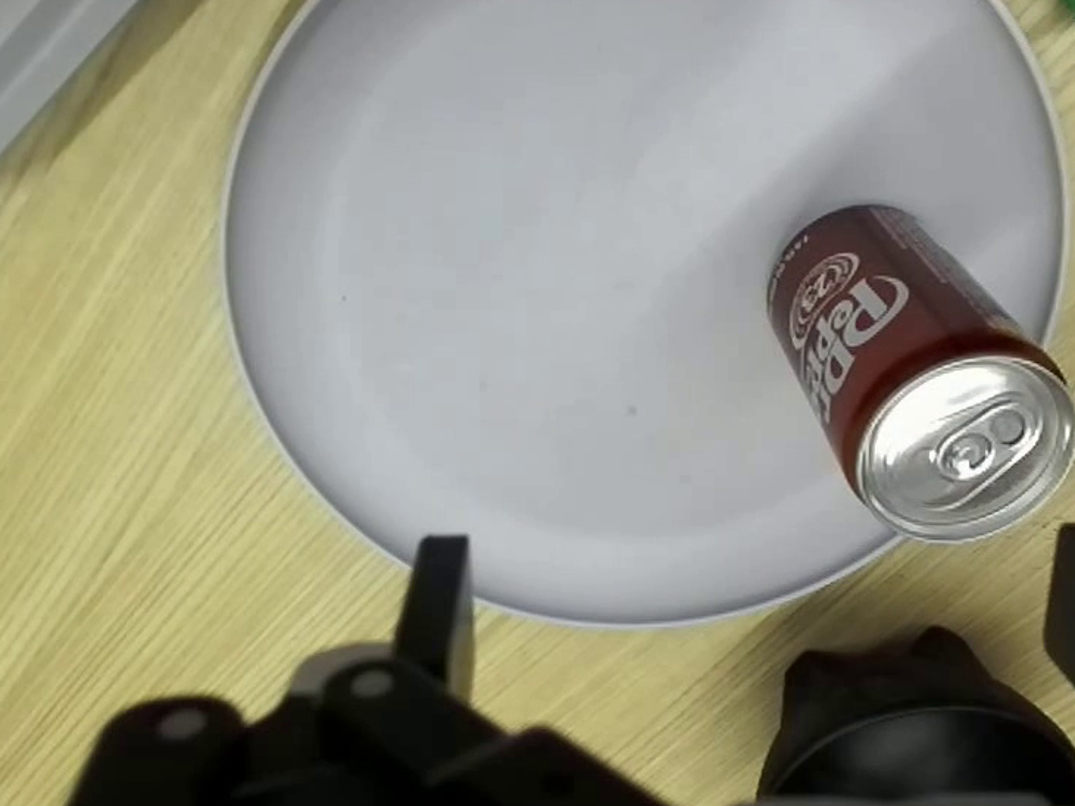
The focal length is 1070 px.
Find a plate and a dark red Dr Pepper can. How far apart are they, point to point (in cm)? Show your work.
Plate: at (566, 112), depth ≈ 32.3 cm
Dark red Dr Pepper can: at (938, 394), depth ≈ 25.2 cm
Offset in the image plane ≈ 12.4 cm
Depth offset = 32.3 - 25.2 = 7.1 cm
Total distance = √(offset in the image plane² + depth offset²) = √(12.4² + 7.1²) = 14.3 cm
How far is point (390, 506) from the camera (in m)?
0.394
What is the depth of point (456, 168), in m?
0.331
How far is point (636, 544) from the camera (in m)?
0.408
